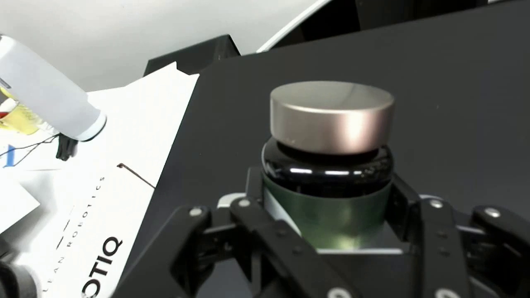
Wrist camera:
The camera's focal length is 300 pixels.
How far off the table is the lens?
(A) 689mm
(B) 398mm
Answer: (B) 398mm
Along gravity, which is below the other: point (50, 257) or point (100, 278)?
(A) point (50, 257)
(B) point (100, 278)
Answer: (B) point (100, 278)
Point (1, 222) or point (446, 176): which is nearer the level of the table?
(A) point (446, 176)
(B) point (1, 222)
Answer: (A) point (446, 176)
